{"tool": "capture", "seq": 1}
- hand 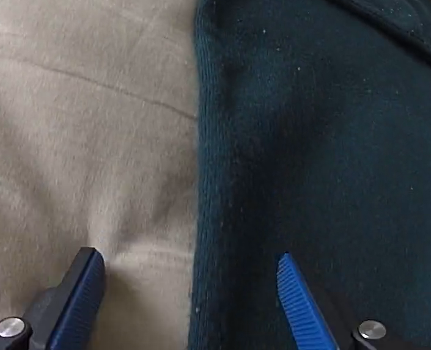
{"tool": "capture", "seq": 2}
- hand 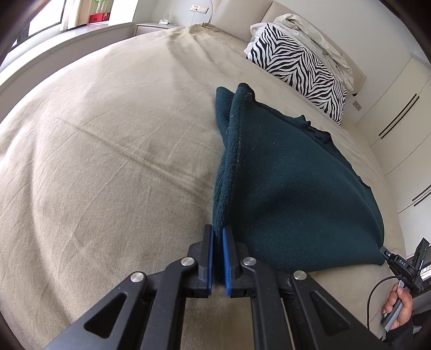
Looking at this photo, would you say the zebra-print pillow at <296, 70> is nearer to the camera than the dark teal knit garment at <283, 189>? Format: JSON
{"answer": false}
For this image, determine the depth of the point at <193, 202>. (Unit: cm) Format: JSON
{"answer_cm": 12.7}
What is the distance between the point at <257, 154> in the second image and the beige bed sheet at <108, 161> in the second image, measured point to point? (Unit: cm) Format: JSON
{"answer_cm": 14.5}
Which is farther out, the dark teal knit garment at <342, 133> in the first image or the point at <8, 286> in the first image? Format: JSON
{"answer": "dark teal knit garment at <342, 133> in the first image"}
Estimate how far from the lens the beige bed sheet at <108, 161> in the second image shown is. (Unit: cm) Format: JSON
{"answer_cm": 11.1}
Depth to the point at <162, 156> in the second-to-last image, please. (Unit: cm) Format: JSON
{"answer_cm": 14.5}
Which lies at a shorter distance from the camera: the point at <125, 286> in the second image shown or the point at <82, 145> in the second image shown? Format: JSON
{"answer": "point at <125, 286> in the second image shown"}
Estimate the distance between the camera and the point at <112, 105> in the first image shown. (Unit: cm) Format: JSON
{"answer_cm": 14.4}
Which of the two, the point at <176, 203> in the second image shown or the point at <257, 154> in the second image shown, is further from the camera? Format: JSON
{"answer": "point at <257, 154> in the second image shown"}
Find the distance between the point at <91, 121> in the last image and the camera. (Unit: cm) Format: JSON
{"answer_cm": 11.9}
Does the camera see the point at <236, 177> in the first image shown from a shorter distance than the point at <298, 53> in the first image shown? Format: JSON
{"answer": true}
